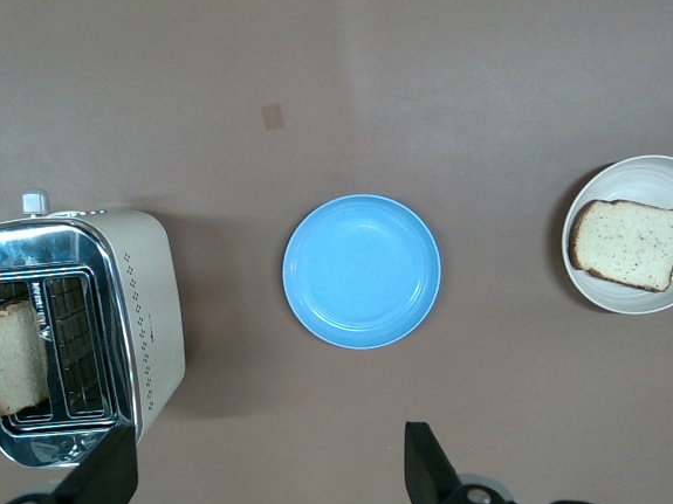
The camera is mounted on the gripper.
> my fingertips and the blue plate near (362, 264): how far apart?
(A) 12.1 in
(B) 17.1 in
B
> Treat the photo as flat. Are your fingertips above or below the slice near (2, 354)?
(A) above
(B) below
B
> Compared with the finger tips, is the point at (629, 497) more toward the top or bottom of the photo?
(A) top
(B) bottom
B
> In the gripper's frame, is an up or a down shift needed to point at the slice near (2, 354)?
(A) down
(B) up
A
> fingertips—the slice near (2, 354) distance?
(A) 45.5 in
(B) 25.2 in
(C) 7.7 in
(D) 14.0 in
D
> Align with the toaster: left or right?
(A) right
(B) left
B
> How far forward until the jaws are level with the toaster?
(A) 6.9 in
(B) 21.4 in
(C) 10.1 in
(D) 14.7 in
C
